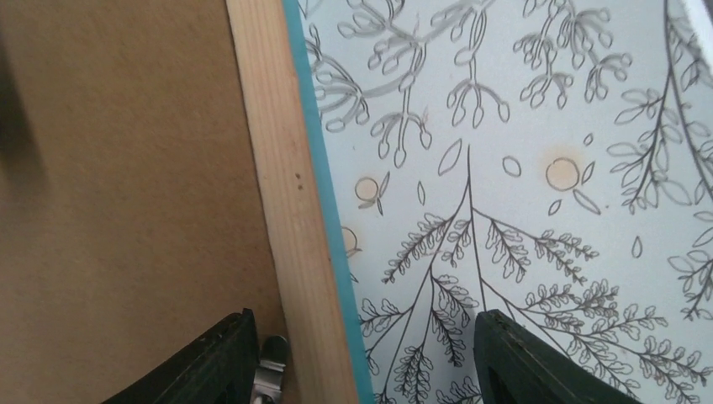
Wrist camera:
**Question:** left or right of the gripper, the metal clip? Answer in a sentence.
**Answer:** The metal clip lies to the gripper's left.

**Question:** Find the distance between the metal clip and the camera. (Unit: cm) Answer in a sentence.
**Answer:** The distance from the camera to the metal clip is 8.6 centimeters.

